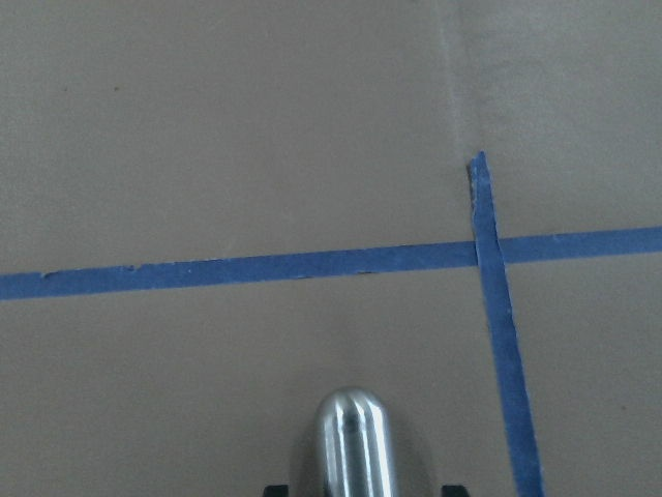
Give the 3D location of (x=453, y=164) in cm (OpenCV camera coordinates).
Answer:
(4.9, -3.5, 19.3)

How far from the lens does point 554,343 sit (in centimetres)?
17.5

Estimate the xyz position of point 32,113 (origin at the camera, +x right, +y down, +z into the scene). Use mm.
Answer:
(-124, -57, 199)

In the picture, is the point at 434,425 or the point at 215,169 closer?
the point at 434,425

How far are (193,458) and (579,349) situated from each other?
0.142 meters

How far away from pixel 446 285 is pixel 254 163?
0.292 feet

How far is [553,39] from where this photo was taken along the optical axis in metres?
0.209

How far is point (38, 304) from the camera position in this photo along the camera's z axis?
178mm

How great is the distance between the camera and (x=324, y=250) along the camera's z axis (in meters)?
0.184

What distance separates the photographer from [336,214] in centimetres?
18.8

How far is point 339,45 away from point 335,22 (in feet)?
0.039

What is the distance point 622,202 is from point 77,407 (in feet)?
0.715

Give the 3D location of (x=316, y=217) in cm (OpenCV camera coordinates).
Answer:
(-0.6, -1.3, 18.8)

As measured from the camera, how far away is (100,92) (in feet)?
0.663

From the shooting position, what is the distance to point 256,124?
0.198 meters

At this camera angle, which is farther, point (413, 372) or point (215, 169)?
point (215, 169)

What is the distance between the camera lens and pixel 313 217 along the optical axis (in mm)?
188

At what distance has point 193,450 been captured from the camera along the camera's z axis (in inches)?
6.51

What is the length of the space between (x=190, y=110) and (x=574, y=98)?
16.0cm

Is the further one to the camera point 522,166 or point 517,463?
point 522,166

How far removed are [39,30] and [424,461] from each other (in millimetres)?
237
